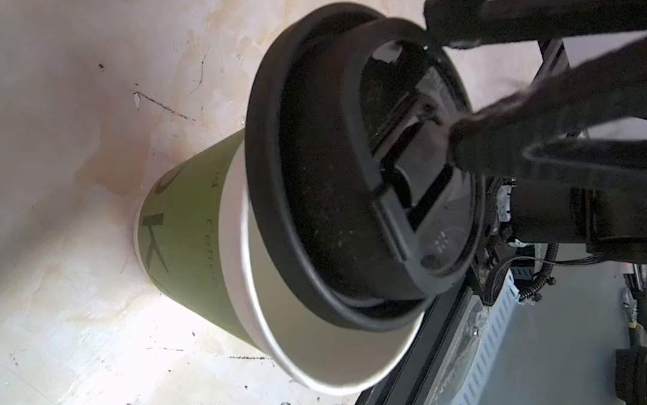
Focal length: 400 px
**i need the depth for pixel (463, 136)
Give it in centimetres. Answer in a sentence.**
The camera is separated from pixel (463, 136) by 10.3 cm.

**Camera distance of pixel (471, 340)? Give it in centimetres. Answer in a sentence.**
The camera sees pixel (471, 340) at a depth of 40.0 cm.

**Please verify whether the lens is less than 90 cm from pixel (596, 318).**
Yes.

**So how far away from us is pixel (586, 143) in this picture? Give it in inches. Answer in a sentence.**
Looking through the camera, pixel (586, 143) is about 4.2 in away.

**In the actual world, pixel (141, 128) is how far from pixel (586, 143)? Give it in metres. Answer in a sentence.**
Measured in 3D, the distance from pixel (141, 128) to pixel (586, 143) is 0.168 m.

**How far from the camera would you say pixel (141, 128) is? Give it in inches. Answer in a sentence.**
Along the camera's viewing axis, pixel (141, 128) is 7.3 in out.

